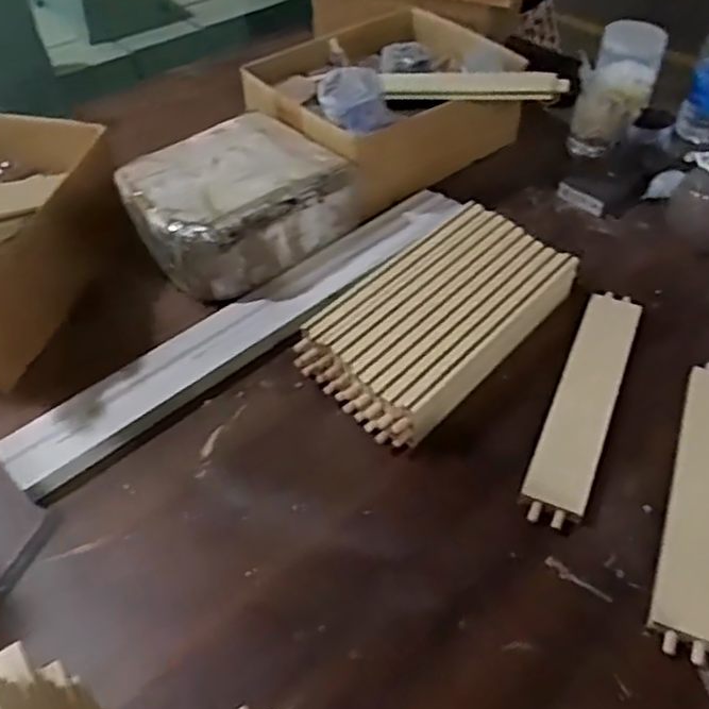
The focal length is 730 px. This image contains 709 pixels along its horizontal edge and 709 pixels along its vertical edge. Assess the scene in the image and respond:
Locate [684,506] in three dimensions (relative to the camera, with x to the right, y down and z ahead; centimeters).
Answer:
(28.7, 13.2, 63.2)

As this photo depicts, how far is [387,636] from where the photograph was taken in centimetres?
57.6

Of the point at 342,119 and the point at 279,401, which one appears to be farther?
the point at 342,119

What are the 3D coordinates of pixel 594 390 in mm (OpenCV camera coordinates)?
(233, 35, 703)

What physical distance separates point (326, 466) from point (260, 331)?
17.1cm

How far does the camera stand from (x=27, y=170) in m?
0.90

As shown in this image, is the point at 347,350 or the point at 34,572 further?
the point at 347,350

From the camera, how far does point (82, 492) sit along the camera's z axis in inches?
26.38

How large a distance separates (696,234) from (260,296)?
20.10 inches

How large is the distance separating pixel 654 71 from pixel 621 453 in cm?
56.9

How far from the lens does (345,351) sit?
0.70 metres

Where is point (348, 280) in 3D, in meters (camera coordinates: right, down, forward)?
(-0.007, -0.082, 0.802)

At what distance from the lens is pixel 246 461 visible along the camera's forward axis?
0.69 metres

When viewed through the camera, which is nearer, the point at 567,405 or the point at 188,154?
the point at 567,405

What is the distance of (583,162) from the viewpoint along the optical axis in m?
0.97

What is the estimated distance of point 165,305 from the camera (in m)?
0.81

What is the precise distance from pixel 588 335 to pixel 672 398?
0.334ft

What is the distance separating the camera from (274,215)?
782 millimetres

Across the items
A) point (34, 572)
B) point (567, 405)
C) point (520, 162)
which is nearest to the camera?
point (34, 572)

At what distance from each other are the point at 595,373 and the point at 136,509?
17.58 inches

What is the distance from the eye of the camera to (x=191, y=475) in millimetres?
681

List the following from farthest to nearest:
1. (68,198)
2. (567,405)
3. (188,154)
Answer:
(188,154), (68,198), (567,405)

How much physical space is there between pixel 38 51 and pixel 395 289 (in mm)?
937
